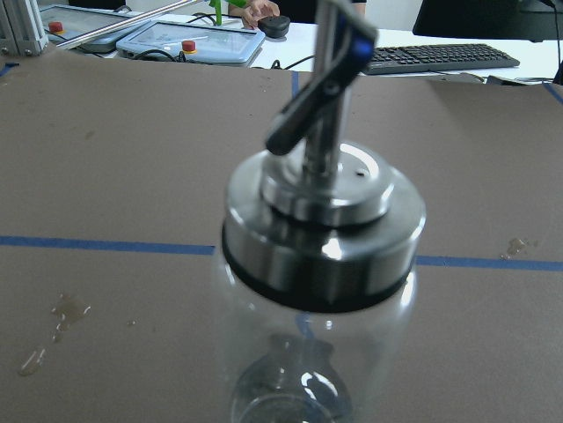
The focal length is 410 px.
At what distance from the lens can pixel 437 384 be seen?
0.243m

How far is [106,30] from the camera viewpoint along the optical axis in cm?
91.0

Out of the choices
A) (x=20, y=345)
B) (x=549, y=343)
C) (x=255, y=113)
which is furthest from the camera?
(x=255, y=113)

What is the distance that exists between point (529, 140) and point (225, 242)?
0.522 meters

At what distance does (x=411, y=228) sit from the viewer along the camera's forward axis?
0.331ft

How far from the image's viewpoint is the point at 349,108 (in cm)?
54.2

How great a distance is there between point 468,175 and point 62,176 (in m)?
0.405

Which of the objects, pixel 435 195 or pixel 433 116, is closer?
pixel 435 195

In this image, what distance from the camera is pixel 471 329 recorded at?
0.276 metres

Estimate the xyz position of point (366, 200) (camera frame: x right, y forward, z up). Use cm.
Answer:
(1.9, 9.3, 0.2)

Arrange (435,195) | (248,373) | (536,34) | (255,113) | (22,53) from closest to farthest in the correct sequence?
1. (248,373)
2. (435,195)
3. (255,113)
4. (22,53)
5. (536,34)

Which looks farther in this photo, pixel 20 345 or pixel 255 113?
pixel 255 113

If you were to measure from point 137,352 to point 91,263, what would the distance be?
3.47 inches

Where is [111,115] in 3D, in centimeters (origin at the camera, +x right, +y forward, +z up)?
(-20.2, 47.9, 11.1)

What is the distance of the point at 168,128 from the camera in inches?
18.28

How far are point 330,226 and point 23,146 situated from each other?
428 mm

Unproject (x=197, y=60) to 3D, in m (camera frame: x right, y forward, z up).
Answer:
(-0.178, 0.853, 0.314)

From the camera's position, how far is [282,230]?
9.2cm

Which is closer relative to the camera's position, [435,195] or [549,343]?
[549,343]

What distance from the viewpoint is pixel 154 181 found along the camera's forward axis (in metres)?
0.383

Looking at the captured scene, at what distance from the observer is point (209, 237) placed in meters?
0.328

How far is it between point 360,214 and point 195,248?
0.242 meters

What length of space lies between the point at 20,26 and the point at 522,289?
2.236ft
